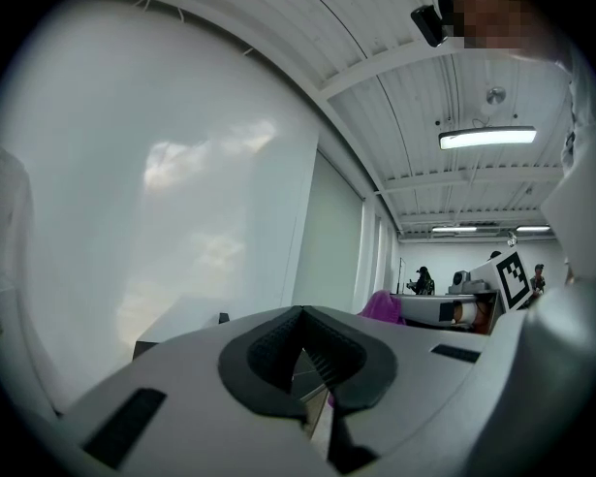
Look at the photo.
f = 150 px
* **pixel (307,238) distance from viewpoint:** 1.45 metres
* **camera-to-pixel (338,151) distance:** 1.71 metres
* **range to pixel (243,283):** 0.79 metres
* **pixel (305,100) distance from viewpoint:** 1.23 metres
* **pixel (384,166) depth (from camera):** 2.15 metres
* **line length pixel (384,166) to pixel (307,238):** 2.00 metres
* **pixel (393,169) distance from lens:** 2.14 metres
